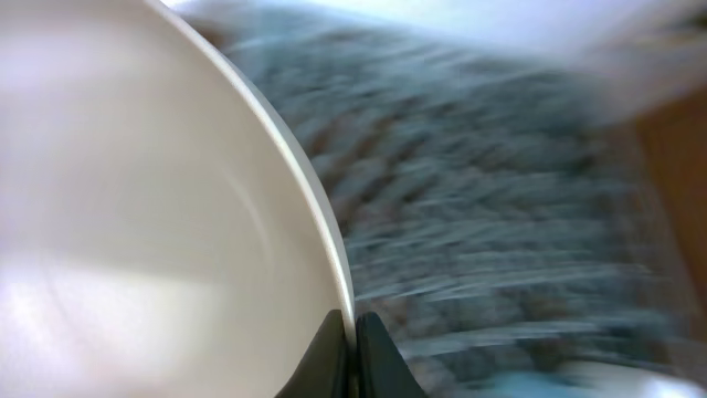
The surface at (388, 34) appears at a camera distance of 43 cm.
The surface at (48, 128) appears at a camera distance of 14 cm.
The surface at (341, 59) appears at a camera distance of 43 cm.
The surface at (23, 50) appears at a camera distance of 12 cm.
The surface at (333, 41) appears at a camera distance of 41 cm.
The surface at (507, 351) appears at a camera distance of 41 cm.
